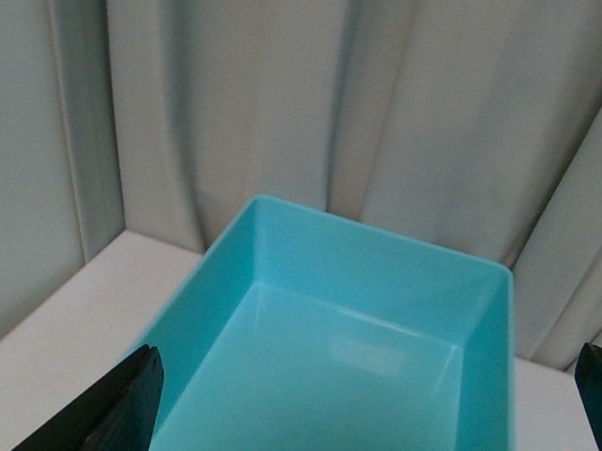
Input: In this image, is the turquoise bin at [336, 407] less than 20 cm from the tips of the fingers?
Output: Nope.
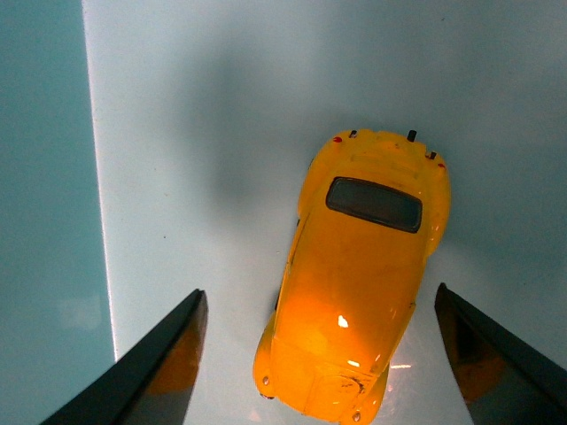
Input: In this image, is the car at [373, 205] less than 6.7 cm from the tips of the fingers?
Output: Yep.
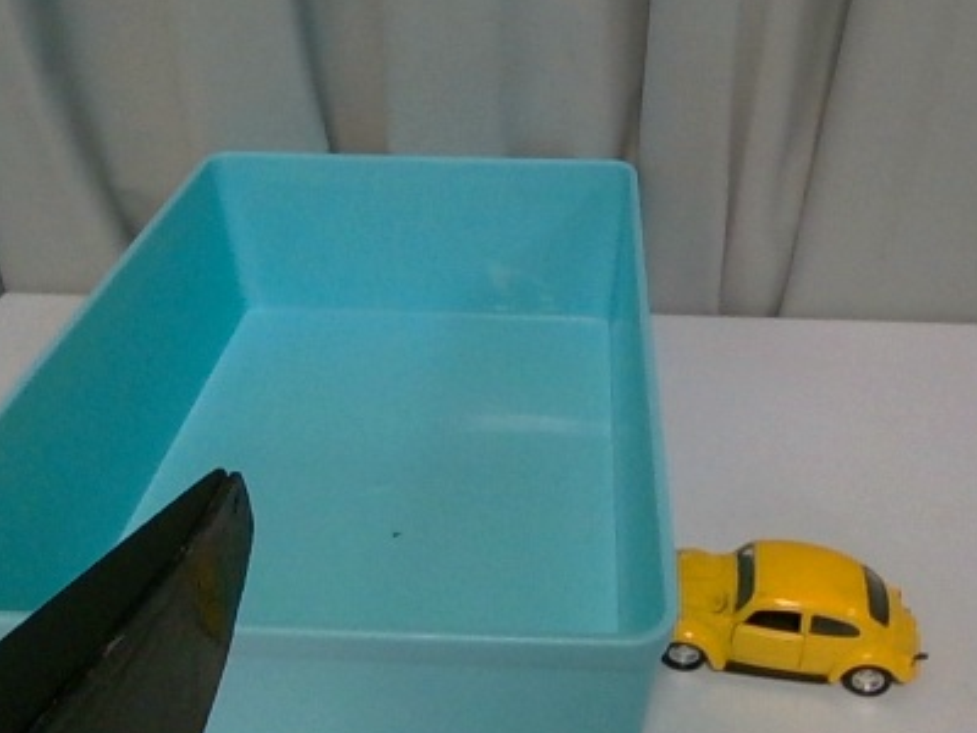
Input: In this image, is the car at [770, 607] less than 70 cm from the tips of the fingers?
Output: Yep.
